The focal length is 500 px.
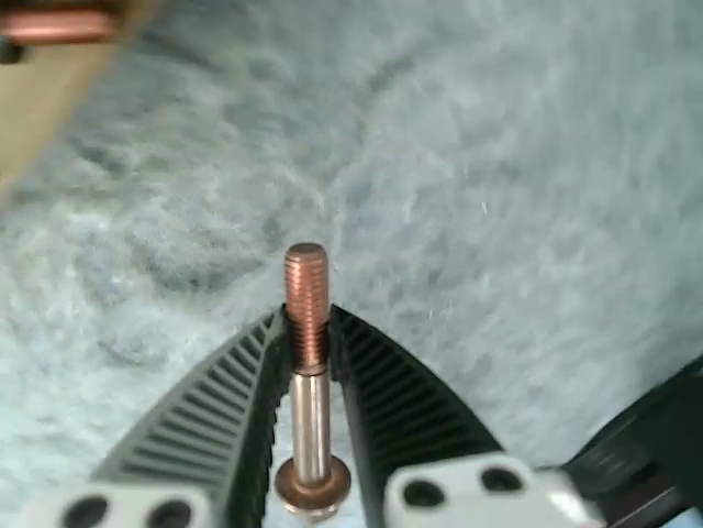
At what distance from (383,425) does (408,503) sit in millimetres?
18

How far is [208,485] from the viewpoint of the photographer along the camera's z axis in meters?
0.077

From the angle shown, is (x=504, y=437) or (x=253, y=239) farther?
(x=504, y=437)

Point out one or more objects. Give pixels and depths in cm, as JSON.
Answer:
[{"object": "bolt", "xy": [305, 286], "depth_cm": 11.7}]

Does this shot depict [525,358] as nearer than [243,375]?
No

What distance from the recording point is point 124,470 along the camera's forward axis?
0.080 m

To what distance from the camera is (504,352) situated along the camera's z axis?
20.9 cm

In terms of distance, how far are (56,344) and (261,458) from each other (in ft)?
0.465

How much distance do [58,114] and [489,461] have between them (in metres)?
0.142

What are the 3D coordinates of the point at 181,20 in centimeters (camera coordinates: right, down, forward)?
(-4.1, -6.2, 12.9)

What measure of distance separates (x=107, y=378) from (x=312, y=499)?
0.388 feet

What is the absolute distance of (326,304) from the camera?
12.3cm

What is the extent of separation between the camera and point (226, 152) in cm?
15.1

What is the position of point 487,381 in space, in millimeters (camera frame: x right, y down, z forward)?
(63, 52, 219)

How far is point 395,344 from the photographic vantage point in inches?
4.43

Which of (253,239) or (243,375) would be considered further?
(253,239)

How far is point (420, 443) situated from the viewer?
0.085 metres

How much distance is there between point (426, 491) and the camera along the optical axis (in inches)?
2.94
